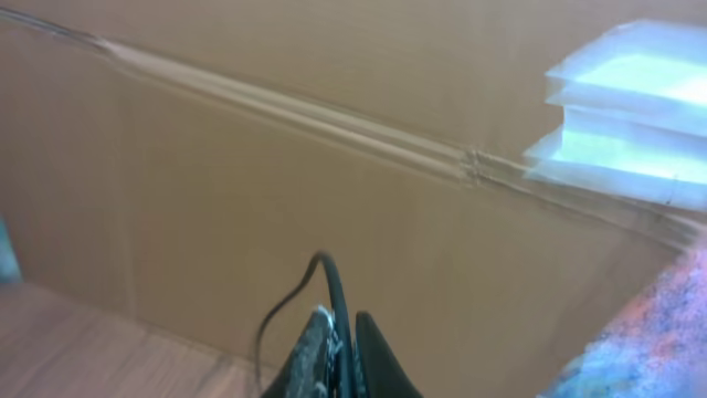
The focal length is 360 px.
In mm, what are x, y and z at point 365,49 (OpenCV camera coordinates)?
(13, -128, 310)

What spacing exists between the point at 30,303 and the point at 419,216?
64.8 cm

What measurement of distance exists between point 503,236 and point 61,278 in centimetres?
67.4

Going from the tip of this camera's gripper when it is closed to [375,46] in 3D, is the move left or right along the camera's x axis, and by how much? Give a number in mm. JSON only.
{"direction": "right", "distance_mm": 22}

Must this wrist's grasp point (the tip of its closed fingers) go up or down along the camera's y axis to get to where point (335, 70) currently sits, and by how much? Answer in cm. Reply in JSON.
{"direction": "up", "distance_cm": 15.0}

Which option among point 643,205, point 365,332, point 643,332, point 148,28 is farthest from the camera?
point 643,332

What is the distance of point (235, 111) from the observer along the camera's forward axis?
0.36m

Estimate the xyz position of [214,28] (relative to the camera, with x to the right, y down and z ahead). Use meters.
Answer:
(-0.125, -0.157, 0.330)

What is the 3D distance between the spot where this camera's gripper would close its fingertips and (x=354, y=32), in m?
0.27

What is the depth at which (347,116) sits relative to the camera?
1.124 feet

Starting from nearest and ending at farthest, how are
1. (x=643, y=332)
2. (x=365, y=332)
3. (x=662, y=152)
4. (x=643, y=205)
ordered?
1. (x=365, y=332)
2. (x=662, y=152)
3. (x=643, y=205)
4. (x=643, y=332)

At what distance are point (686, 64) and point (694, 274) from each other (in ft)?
0.73

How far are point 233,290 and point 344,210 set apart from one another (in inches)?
8.85

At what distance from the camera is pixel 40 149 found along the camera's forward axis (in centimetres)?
45.5

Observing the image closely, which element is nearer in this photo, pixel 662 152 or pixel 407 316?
pixel 662 152

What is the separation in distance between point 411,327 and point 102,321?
0.50 m

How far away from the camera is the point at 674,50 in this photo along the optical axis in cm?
26.4

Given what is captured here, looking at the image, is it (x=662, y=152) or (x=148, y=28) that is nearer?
(x=662, y=152)

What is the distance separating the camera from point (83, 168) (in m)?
0.45

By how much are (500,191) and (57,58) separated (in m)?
0.48

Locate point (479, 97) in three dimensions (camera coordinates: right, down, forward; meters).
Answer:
(0.112, -0.086, 0.309)

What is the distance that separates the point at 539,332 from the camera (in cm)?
41.5

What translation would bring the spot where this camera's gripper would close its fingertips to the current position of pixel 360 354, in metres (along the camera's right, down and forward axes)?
(0.002, -0.004, -0.025)

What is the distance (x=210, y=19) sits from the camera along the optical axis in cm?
32.7

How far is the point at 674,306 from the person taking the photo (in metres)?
0.38

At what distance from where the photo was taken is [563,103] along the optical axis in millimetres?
296
